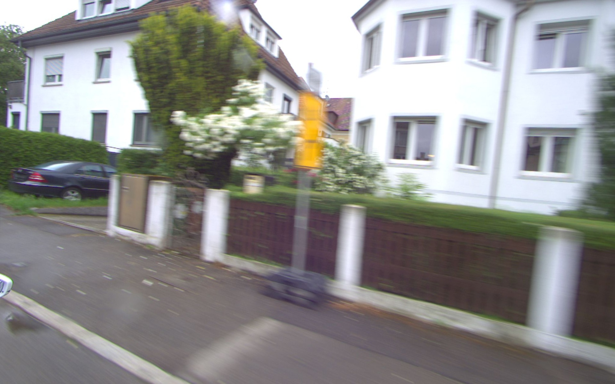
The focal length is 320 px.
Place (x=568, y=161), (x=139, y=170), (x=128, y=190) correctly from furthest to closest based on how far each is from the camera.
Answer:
(x=568, y=161), (x=139, y=170), (x=128, y=190)

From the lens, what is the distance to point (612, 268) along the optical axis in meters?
3.22

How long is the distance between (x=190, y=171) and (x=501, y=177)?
30.7ft

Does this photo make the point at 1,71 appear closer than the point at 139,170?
No

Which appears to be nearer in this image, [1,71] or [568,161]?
[568,161]

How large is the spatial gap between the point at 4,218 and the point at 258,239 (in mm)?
7040

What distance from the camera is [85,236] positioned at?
6584 mm

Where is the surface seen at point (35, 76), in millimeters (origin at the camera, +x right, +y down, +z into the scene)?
(-14969, -6567, 17314)

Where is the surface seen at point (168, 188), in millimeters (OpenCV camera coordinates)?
(-2617, -227, 5868)

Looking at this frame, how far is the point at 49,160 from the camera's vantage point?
1106 centimetres

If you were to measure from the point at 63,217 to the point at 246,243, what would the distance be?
6.90 meters

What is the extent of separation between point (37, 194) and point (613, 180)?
1274cm

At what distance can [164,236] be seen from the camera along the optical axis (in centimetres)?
589

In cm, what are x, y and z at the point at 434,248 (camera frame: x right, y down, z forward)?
(171, 63, 433)

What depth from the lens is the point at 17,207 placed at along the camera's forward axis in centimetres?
823

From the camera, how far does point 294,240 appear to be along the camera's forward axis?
489 cm

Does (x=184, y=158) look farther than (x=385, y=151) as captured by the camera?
No

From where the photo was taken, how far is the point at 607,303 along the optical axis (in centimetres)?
312

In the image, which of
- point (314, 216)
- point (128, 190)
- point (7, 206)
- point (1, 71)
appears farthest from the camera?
point (1, 71)

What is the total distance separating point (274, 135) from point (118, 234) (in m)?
3.80

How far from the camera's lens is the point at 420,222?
395 centimetres

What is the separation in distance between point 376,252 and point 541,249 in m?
1.77

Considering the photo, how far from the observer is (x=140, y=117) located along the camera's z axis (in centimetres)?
1425
